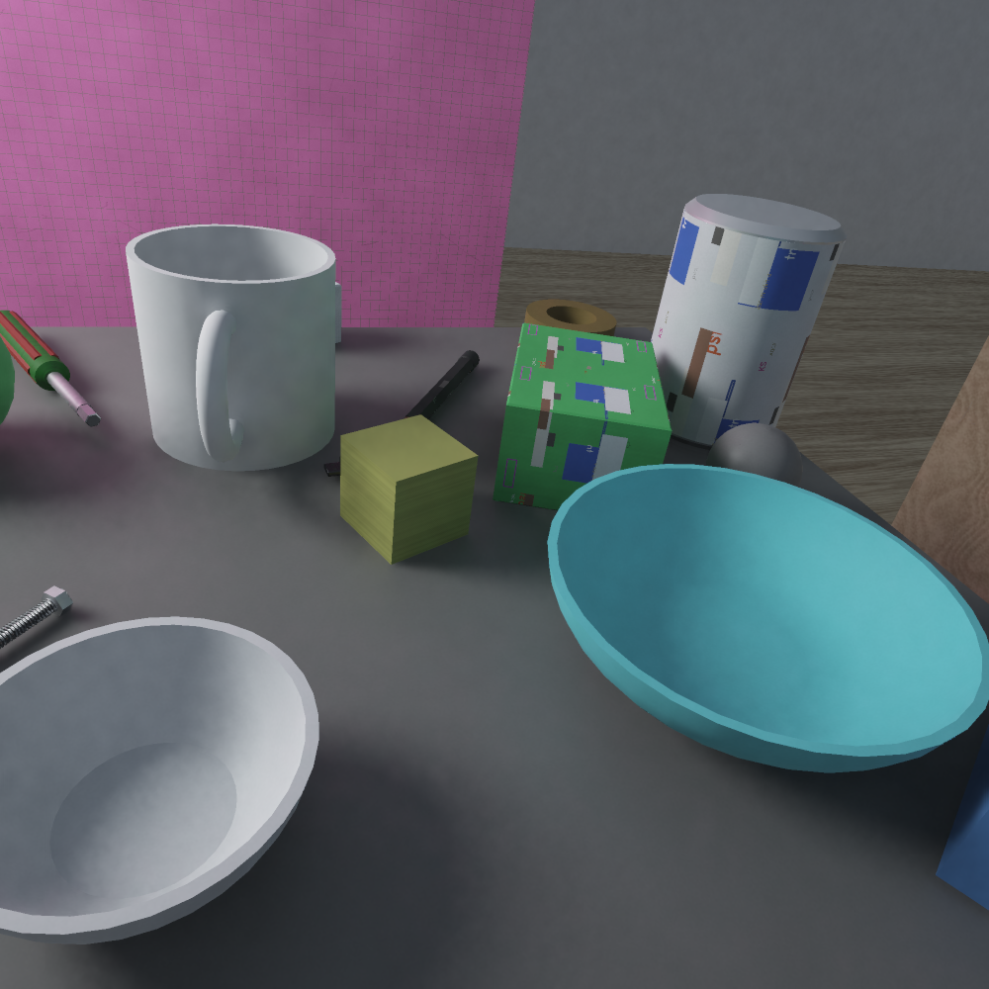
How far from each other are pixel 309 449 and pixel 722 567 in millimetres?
178

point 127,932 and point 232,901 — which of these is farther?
point 232,901

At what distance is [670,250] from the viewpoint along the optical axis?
3764 mm

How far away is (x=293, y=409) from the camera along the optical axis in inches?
11.90

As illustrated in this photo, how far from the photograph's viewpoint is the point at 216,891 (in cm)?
14.1

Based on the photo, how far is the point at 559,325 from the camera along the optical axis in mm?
443

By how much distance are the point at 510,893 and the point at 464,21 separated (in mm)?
725

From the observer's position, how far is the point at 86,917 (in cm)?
13.0

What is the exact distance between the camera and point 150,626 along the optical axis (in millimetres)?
189

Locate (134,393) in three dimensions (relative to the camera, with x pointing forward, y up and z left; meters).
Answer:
(0.350, 0.048, 0.171)

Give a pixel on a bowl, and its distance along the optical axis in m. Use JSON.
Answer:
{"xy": [143, 773], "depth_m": 0.182}

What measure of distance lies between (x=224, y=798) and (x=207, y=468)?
16.0 cm

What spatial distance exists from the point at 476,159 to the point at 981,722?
0.675m

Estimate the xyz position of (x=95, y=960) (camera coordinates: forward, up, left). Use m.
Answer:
(0.150, -0.095, 0.082)

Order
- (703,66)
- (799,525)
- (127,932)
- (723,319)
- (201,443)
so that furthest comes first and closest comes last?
(703,66), (723,319), (201,443), (799,525), (127,932)

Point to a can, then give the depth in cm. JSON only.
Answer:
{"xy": [739, 311], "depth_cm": 33.1}

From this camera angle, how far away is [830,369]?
8.737 ft

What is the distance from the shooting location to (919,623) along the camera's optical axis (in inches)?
9.43

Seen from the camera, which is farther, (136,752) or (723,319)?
(723,319)
